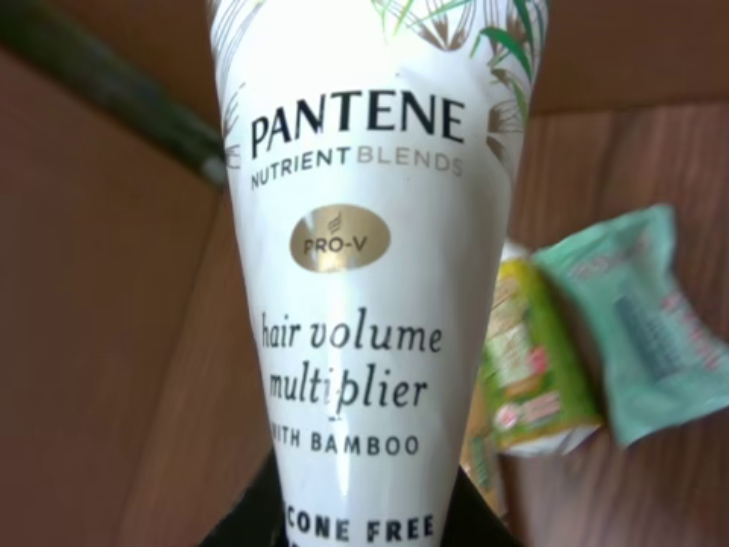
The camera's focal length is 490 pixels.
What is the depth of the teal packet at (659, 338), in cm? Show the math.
True size: about 13.2 cm
Opposite edges: (607, 222), (696, 419)
Apparent size = sqrt((696 - 607)^2 + (419 - 222)^2) = 216 px
Distance from the camera = focal length * true size / apparent size = 490 * 13.2 / 216 = 29.9 cm
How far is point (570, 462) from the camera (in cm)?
30.4
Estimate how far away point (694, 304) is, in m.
0.30
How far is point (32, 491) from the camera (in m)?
0.39
